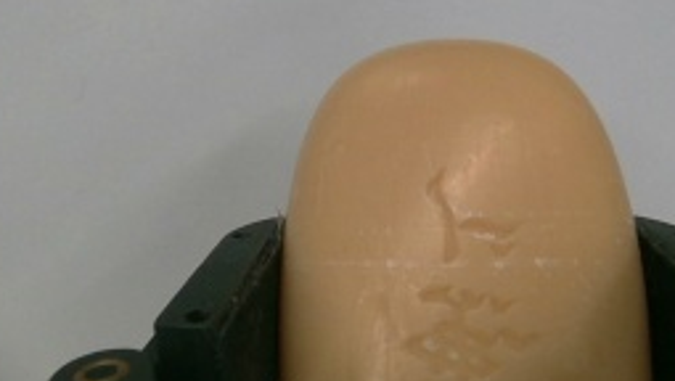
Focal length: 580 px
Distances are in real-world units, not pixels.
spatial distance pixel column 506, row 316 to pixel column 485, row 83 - 3.5cm
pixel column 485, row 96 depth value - 8.3cm
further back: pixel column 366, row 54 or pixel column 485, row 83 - pixel column 366, row 54
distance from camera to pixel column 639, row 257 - 7.9cm
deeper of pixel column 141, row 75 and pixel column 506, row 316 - pixel column 141, row 75
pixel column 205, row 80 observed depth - 18.6cm
